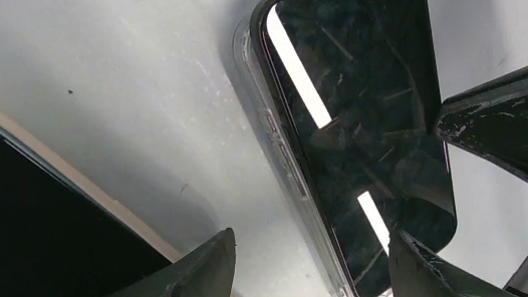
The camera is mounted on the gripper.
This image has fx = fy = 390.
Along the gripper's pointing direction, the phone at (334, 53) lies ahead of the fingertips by 0.05 m.
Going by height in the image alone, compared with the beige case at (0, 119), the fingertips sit lower.
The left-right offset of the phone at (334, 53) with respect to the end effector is 0.01 m right.
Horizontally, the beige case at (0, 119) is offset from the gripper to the left.
